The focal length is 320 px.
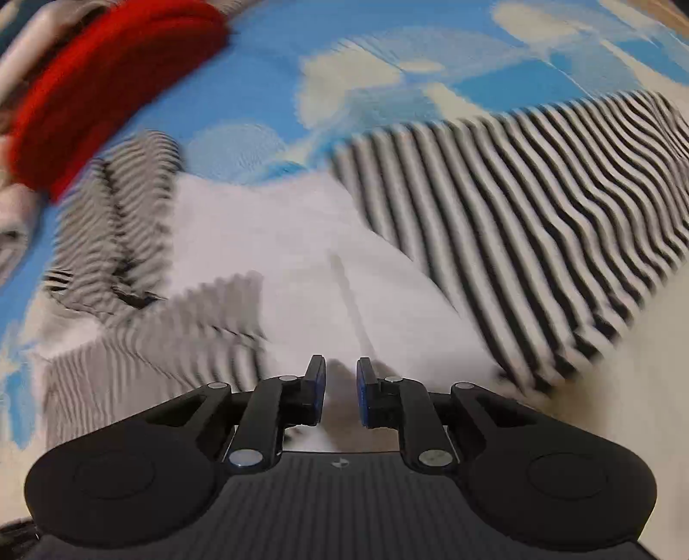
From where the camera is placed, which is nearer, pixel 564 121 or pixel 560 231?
pixel 560 231

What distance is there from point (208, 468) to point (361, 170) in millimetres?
211

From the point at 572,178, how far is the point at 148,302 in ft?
1.184

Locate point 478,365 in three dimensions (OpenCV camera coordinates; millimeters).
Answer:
(72, 41, 158)

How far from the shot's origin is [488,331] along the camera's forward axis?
0.165 m

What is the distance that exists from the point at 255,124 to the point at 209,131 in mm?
83

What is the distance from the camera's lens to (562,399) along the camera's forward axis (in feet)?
0.445

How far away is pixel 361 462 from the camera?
5.6cm

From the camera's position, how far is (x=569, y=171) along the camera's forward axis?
0.182 meters

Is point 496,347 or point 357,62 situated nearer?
point 496,347

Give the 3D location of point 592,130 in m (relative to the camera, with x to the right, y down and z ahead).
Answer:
(0.210, -0.133, 0.184)

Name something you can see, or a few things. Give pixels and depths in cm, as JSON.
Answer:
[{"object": "folded red blanket", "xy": [99, 86], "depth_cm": 39.6}]

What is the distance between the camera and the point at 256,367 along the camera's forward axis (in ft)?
0.577

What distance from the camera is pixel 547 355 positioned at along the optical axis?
0.148m

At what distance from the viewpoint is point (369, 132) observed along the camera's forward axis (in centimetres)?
25.4

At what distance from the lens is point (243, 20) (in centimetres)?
57.0

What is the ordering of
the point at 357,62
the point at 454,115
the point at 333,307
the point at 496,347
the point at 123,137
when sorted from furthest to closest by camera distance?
the point at 123,137, the point at 357,62, the point at 454,115, the point at 333,307, the point at 496,347

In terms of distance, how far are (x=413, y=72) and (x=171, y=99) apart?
0.466m
